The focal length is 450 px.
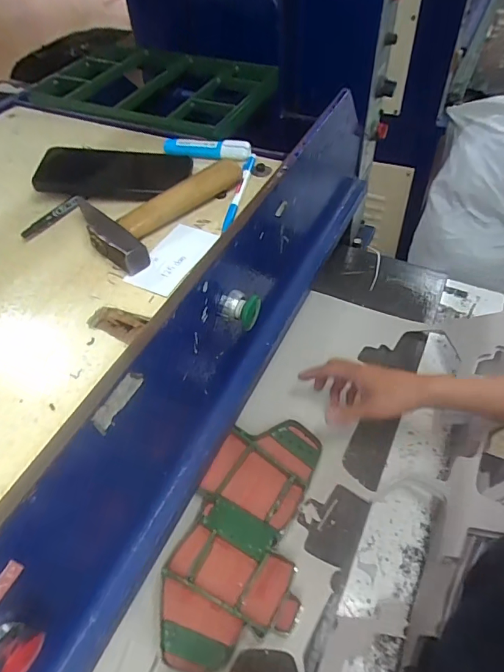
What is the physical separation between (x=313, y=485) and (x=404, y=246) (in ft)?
4.14

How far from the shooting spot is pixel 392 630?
0.48 m

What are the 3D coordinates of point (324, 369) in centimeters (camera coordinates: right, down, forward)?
(9.8, 4.5, 61.0)

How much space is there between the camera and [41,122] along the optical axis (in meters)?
0.61

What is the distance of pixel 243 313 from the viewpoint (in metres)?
0.46

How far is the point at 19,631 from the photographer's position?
0.29 meters

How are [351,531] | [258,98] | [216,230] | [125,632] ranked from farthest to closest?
[258,98], [351,531], [125,632], [216,230]

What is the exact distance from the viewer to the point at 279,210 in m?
0.51

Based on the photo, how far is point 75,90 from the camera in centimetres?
66.8

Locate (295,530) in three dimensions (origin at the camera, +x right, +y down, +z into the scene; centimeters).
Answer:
(5.4, 24.2, 56.4)

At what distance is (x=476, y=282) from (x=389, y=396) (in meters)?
0.93

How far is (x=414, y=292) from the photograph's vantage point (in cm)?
82.8

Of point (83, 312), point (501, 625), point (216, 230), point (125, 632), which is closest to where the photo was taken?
point (501, 625)

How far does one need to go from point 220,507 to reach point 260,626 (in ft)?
0.44

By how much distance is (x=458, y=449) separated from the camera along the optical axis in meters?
0.62

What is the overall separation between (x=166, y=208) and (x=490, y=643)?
43.1 cm

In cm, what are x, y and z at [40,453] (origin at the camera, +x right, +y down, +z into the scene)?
(-13.9, 7.7, 29.8)

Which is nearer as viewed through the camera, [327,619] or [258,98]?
[327,619]

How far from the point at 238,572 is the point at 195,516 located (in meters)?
0.08

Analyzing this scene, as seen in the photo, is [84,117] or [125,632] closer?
[125,632]

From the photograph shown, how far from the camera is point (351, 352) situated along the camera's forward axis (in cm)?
75.4

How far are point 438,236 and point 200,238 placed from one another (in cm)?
105.7

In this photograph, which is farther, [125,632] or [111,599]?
[125,632]
